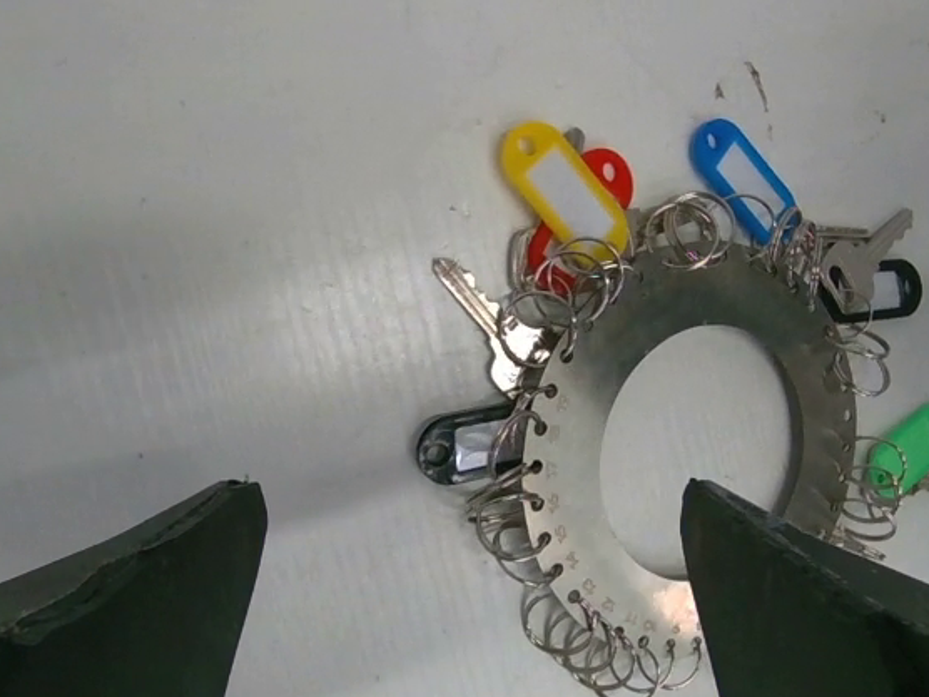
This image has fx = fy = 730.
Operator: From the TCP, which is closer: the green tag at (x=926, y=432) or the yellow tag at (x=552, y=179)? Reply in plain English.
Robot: The answer is the yellow tag.
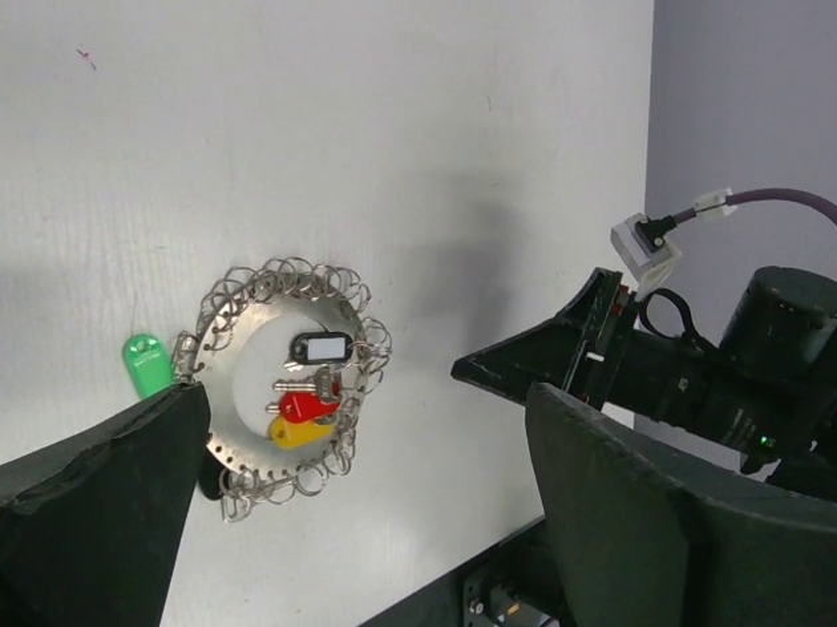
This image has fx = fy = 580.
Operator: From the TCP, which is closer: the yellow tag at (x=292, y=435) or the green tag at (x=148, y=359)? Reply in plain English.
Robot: The answer is the green tag.
